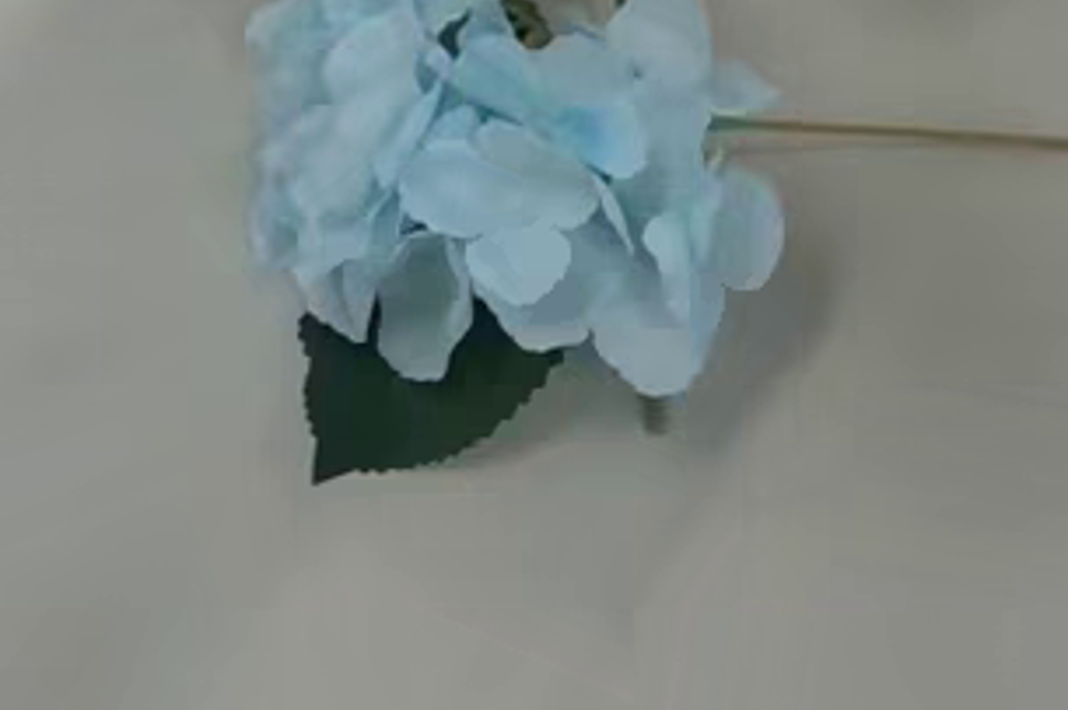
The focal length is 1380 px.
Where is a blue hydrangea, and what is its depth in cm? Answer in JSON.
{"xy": [404, 145], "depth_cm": 34.4}
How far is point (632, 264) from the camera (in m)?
0.345
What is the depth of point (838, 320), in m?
0.418
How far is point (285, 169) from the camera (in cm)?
37.1
